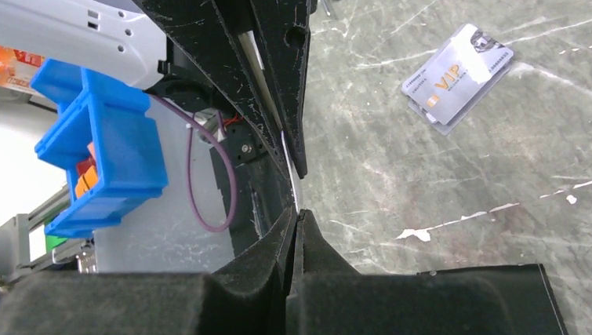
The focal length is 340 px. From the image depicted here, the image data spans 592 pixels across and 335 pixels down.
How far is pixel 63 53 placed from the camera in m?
0.308

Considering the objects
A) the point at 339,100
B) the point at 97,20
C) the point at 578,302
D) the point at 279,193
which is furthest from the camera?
the point at 279,193

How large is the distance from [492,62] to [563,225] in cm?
15.4

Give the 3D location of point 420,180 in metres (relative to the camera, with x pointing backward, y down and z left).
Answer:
(-0.340, 0.014, -0.127)

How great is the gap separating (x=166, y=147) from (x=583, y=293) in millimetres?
573

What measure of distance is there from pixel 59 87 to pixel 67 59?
44.6 centimetres

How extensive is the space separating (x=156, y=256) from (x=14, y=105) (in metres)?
2.307

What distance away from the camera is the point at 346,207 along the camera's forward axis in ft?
1.263

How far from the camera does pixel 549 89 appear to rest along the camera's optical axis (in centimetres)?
28.3

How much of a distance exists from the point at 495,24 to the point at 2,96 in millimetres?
2730

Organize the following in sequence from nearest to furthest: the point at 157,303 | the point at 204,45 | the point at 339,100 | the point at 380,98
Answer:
the point at 157,303, the point at 204,45, the point at 380,98, the point at 339,100

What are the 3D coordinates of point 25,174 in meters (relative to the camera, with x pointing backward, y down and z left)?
(-2.192, 0.045, 1.696)

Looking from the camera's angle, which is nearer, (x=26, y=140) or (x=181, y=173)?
(x=181, y=173)

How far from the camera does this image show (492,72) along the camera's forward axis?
11.91 inches

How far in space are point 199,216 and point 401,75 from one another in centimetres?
34.5

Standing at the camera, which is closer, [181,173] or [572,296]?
[572,296]

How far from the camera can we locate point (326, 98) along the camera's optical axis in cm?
41.5

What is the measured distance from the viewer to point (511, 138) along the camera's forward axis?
0.296 metres

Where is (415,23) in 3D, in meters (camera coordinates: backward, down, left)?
(-0.358, -0.154, -0.128)

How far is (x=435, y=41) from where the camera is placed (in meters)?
0.344

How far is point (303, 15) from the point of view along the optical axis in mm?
114

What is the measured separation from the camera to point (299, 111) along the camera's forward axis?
0.151m

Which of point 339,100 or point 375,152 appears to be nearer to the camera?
point 375,152
